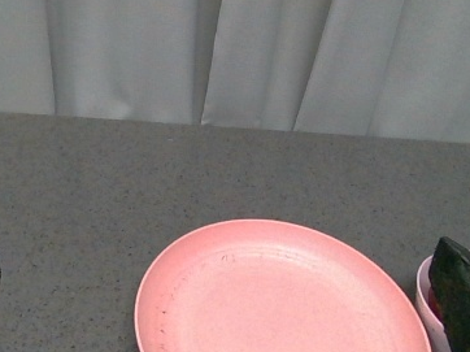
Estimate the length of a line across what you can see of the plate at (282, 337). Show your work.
Physical size ≈ 22.4 cm
Opposite edges: (136, 341), (429, 341)
Size in pixels = 429 - 136 = 293 px
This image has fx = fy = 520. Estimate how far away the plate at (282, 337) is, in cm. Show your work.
Depth = focal length × physical size / size in pixels = 520 × 22.4 / 293 = 39.8 cm
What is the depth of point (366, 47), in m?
0.628
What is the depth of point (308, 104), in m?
0.683
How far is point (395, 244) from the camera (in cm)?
53.1
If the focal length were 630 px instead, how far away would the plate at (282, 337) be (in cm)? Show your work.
Depth = focal length × physical size / size in pixels = 630 × 22.4 / 293 = 48.2 cm
